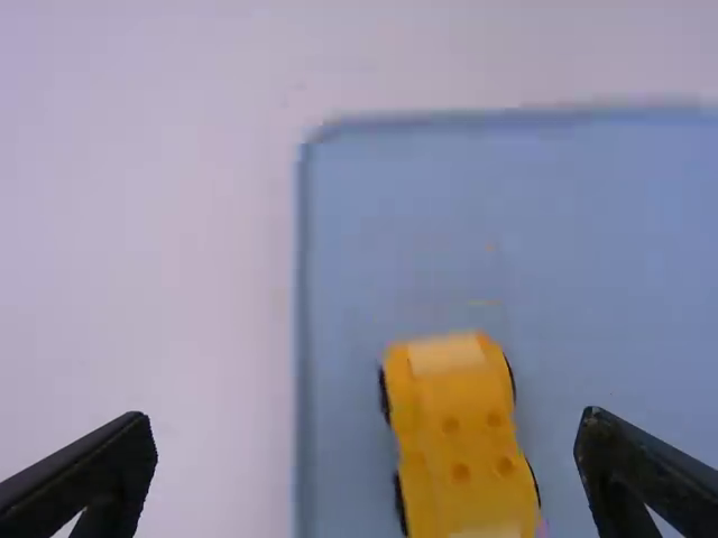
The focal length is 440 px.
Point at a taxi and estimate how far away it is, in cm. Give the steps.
Position in the image: (458, 438)
Endpoints: (398, 450), (513, 432)
Size in pixels = sqrt((513 - 398)^2 + (450 - 432)^2) = 116 px
True size: about 4.6 cm
Distance from the camera = focal length * true size / size in pixels = 440 * 4.6 / 116 = 17.4 cm
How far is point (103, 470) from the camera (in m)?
0.08
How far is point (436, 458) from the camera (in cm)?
16.3
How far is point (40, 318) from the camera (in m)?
0.25
